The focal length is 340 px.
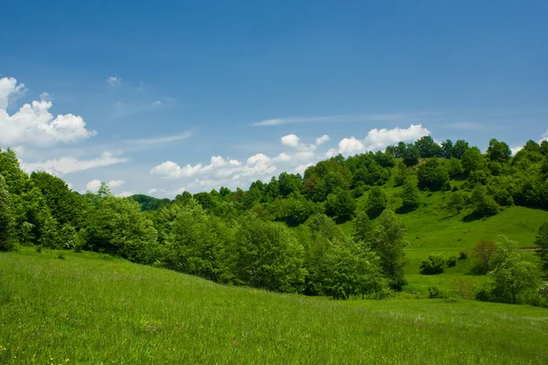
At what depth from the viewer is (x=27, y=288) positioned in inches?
421

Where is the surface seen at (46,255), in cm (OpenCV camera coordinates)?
(-2487, 802, 3762)

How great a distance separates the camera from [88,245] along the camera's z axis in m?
63.6

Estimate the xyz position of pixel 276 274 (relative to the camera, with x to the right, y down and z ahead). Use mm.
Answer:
(378, 15185, 57031)

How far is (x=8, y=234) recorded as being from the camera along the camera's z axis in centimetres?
3791

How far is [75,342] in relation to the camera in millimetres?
7051

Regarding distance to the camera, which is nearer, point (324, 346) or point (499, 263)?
point (324, 346)

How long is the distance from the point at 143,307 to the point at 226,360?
5.10 m

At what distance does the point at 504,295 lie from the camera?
5900 cm

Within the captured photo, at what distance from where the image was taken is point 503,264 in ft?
195

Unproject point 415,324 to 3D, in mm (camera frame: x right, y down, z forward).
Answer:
(6457, 6498, 15773)

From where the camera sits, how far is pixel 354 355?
866 cm

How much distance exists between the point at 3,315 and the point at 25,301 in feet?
5.74

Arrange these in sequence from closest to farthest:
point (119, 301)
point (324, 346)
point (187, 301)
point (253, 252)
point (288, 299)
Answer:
point (324, 346), point (119, 301), point (187, 301), point (288, 299), point (253, 252)

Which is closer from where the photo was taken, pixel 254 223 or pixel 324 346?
pixel 324 346

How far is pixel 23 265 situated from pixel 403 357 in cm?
1827

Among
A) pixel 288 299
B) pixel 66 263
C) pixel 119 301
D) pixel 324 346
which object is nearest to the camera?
pixel 324 346

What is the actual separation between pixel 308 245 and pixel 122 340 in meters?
68.6

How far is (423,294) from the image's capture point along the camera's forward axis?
2815 inches

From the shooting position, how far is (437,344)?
11.5 meters

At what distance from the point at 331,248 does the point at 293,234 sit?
503 inches

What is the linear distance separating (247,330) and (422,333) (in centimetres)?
755

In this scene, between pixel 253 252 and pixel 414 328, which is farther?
pixel 253 252
